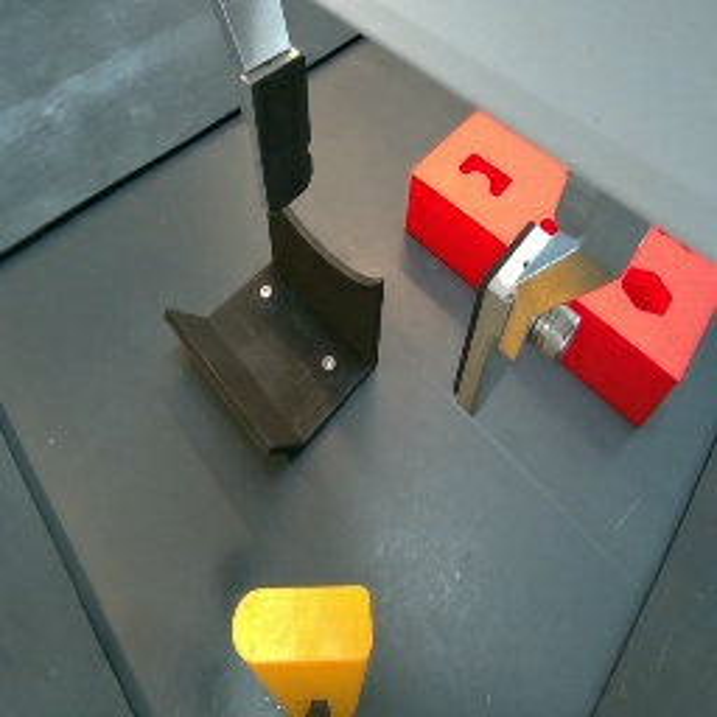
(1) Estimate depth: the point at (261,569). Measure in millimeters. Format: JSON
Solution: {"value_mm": 275}
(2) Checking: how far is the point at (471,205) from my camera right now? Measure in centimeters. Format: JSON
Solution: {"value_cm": 35.4}
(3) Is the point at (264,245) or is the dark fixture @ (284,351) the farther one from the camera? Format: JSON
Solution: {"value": "point at (264,245)"}
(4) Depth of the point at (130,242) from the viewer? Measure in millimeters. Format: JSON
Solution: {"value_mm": 399}
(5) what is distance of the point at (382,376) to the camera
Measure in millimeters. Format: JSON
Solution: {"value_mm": 340}
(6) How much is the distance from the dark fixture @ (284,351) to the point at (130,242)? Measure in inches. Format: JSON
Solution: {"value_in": 7.1}
